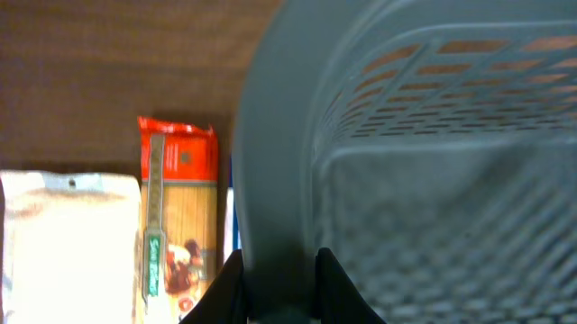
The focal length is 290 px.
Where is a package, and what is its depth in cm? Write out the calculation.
Location: (178, 162)
Edges: (141, 220), (215, 219)
Size in the image = sqrt((215 - 141)^2 + (220 - 219)^2) = 74 px
True size: about 8.1 cm
Depth = focal length * true size / size in the image = 290 * 8.1 / 74 = 31.7 cm
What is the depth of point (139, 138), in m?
0.35
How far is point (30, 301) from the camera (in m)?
0.34
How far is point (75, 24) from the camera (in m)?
0.36
